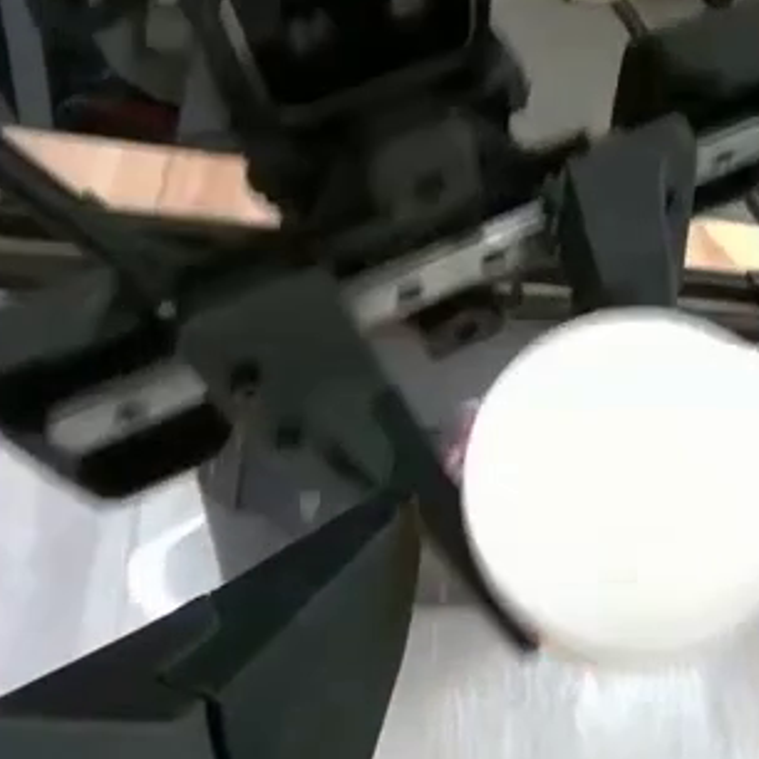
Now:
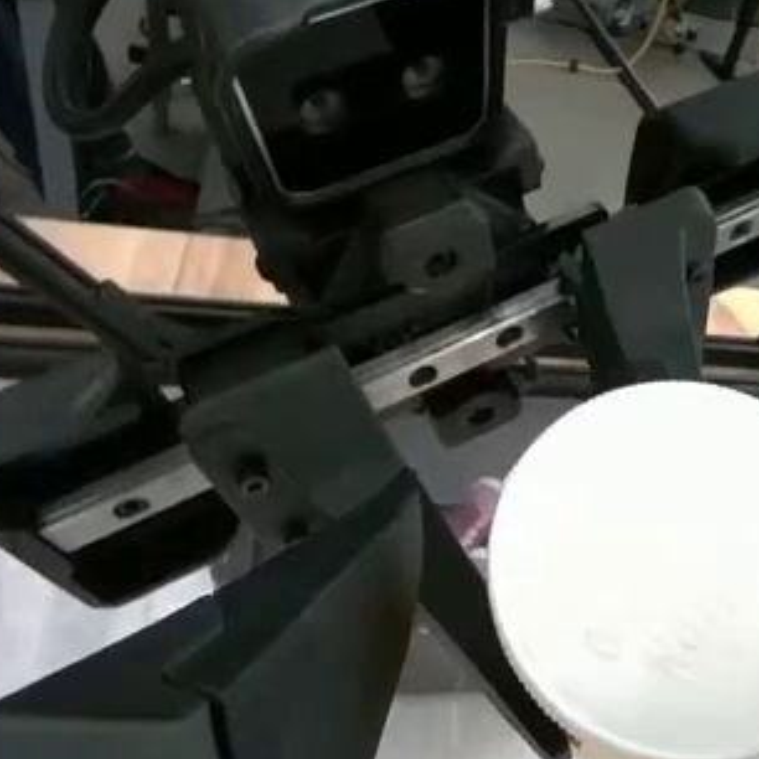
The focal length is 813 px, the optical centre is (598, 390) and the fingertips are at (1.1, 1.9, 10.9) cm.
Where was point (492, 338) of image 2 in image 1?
[477, 255]
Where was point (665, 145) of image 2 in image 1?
[650, 70]
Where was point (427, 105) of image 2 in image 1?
[415, 25]
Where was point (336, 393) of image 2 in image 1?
[325, 315]
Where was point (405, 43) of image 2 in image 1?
out of view
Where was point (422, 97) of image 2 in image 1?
[410, 17]
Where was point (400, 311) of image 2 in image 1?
[388, 227]
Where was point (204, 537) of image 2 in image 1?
[198, 443]
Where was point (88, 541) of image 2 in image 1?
[90, 441]
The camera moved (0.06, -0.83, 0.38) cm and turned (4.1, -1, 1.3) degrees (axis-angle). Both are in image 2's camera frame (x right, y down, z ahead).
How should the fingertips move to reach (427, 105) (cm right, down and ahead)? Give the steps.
Match in image 1: (415, 25)
Lens distortion: small
Without the rotation = (415, 25) rotated by (-4.1, 1, -1.3) degrees = (428, 98)
Disparity in y = 98 - 105 = -7 px, too small to triangulate
Depth ≈ 13.7 cm
Right of the camera = (x - centre x) · depth / focal length = (427 - 598) · 13.7 / 813 = -2.9 cm
Down from the camera = (y - centre y) · depth / focal length = (105 - 390) · 13.7 / 813 = -4.8 cm
From the fingertips = (right, down, depth) - fingertips = (-2.9, -4.8, 13.7) - (1.1, 1.9, 10.9) = (-4.0, -6.7, 2.8) cm
Is that point where the fingertips would close? no
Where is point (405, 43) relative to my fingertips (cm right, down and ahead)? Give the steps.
Match in image 1: out of view, so can't triangulate
Depth ≈ 13.1 cm
Right of the camera = (x - centre x) · depth / focal length = (405 - 598) · 13.1 / 813 = -3.1 cm
Down from the camera = (y - centre y) · depth / focal length = (43 - 390) · 13.1 / 813 = -5.6 cm
From the fingertips = (right, down, depth) - fingertips = (-3.1, -5.6, 13.1) - (1.1, 1.9, 10.9) = (-4.2, -7.5, 2.2) cm
Is that point where the fingertips would close? no
